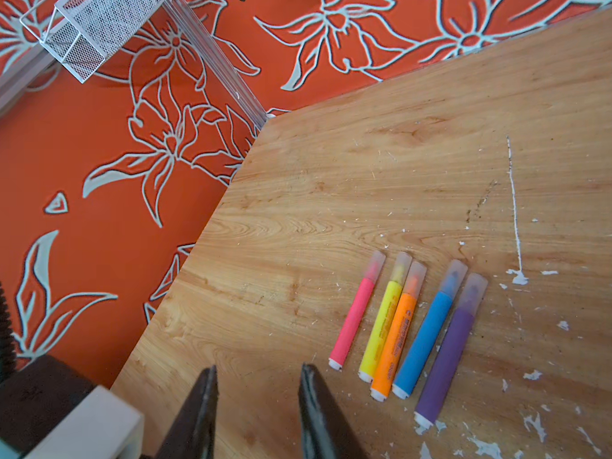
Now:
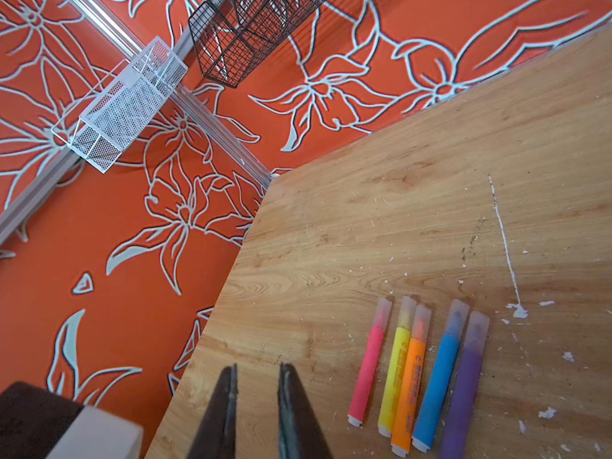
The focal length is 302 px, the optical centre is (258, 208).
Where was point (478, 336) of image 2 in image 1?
[474, 297]
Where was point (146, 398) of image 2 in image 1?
[120, 324]
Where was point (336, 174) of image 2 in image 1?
[338, 121]
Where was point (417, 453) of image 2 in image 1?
[396, 399]
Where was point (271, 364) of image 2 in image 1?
[253, 304]
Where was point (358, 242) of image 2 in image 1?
[355, 193]
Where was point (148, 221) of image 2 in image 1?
[131, 146]
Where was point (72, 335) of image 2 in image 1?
[43, 255]
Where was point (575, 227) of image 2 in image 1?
[593, 200]
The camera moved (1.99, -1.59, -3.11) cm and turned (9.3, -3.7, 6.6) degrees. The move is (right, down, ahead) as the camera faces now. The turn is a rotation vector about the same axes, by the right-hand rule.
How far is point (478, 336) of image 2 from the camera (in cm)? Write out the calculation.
Same point in image 1: (474, 297)
Lens distortion: small, but non-square pixels can throw off triangulation
Estimated depth ≈ 27.9 cm
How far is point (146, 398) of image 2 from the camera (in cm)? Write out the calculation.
Same point in image 1: (120, 324)
Lens distortion: small, but non-square pixels can throw off triangulation
Estimated depth ≈ 62.2 cm
